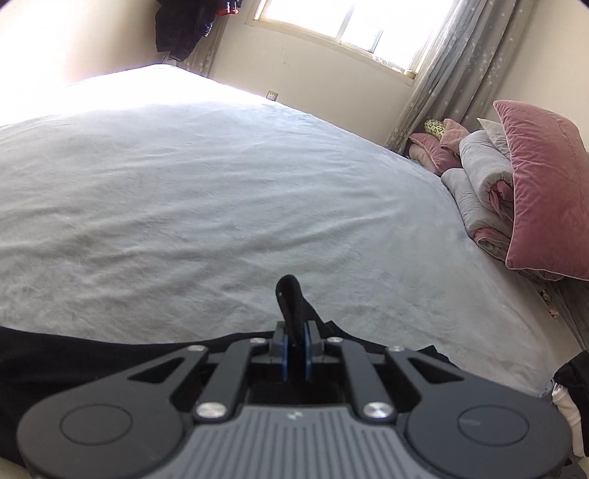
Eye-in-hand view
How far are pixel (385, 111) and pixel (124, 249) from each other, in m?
My estimate is 2.276 meters.
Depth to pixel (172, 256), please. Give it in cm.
The camera is 30.8 centimeters from pixel (172, 256).
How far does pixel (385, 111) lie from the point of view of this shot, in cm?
Pixel (385, 111) sits about 207.5 centimeters away.
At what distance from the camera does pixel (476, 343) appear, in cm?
Close to 38.5 centimeters.
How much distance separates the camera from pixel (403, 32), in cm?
Pixel (403, 32) sits about 181.5 centimeters away.
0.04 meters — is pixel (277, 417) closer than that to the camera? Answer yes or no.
no
